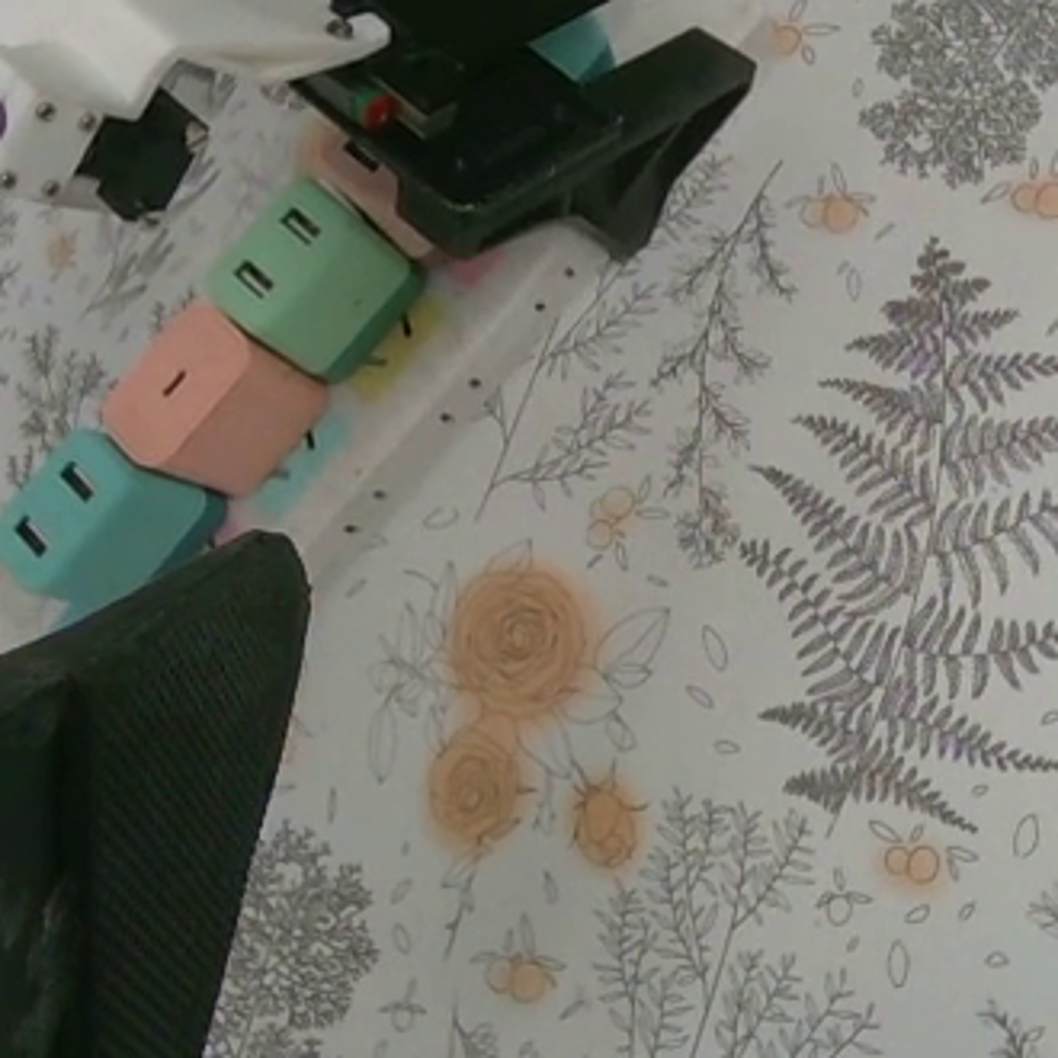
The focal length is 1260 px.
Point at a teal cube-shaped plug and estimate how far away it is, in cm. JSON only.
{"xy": [312, 283], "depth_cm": 32.0}
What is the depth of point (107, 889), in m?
0.10
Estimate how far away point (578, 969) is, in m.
0.33
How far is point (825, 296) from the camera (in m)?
0.36
